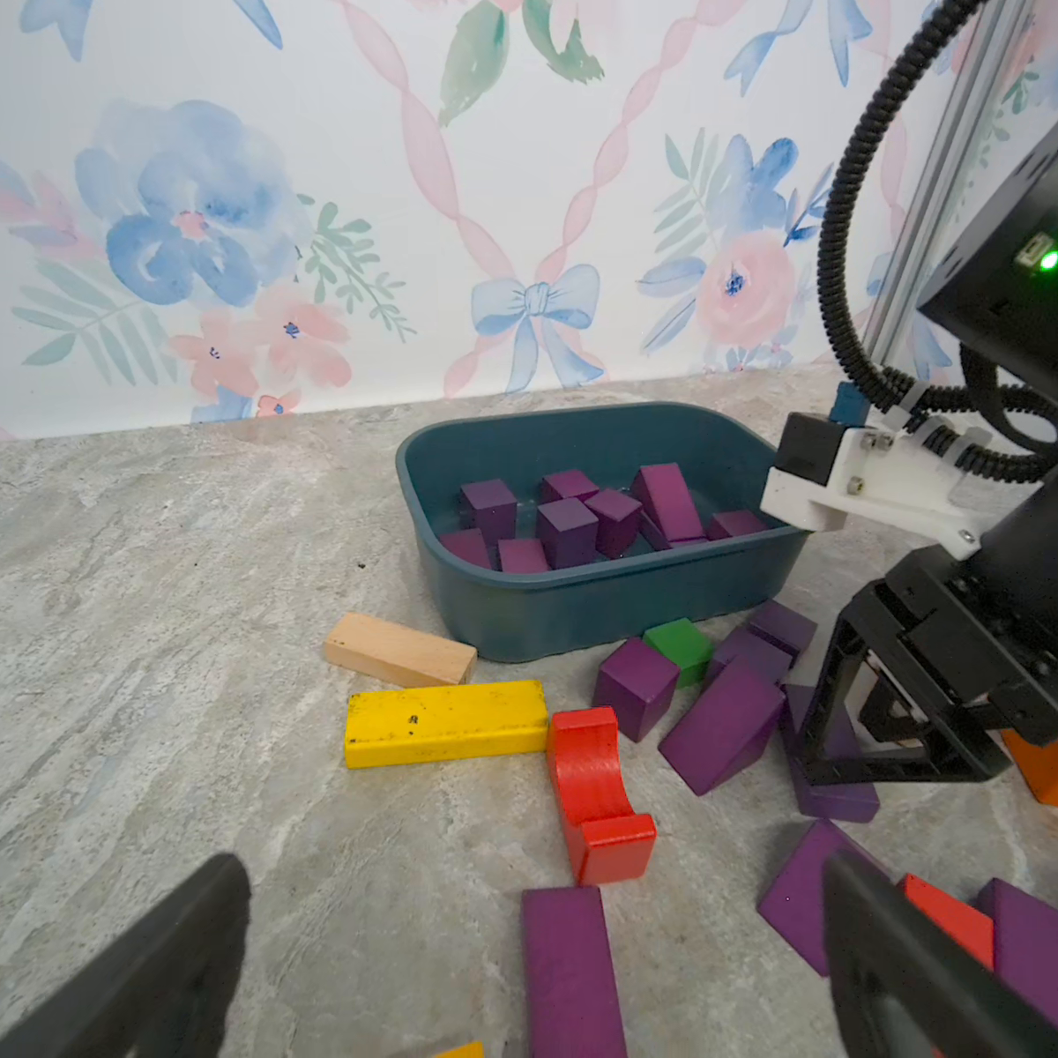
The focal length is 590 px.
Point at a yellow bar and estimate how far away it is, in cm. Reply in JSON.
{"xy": [417, 725], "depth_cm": 26.3}
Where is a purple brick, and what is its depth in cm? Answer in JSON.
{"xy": [576, 1023], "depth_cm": 18.3}
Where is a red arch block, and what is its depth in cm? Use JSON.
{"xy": [611, 835], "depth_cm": 21.7}
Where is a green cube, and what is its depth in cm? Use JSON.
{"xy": [687, 648], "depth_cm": 31.2}
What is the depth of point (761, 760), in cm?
27.9
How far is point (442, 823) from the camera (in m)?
0.244
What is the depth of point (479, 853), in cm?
23.6
